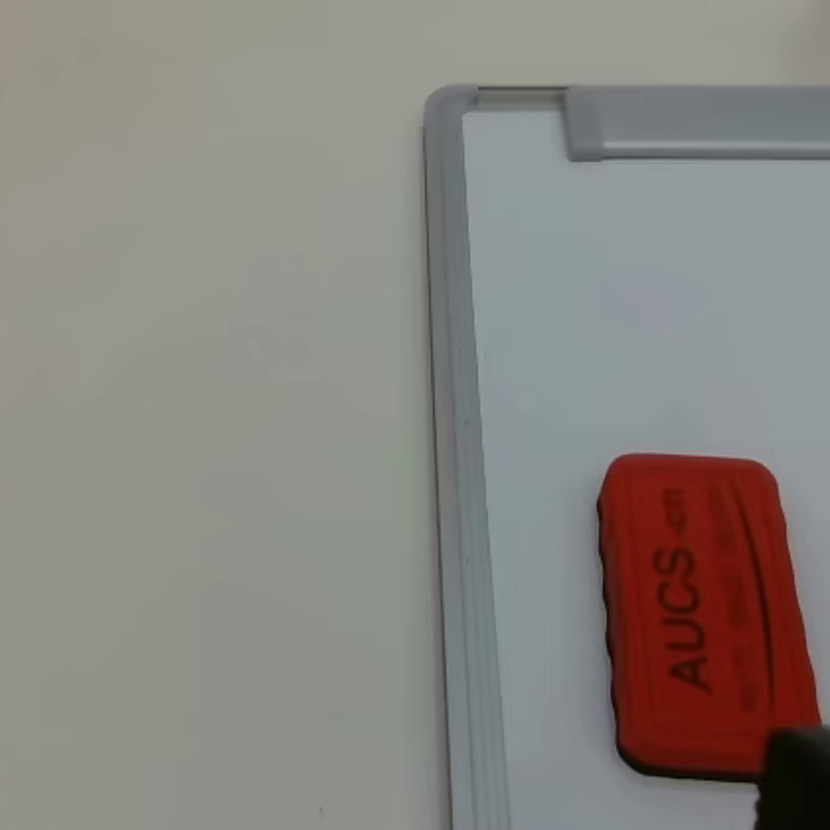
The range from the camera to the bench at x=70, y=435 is 44.9 centimetres.
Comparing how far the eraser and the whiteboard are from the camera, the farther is the whiteboard.
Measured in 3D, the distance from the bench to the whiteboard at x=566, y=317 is 20.1 centimetres.
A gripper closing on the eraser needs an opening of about 5.7 centimetres.
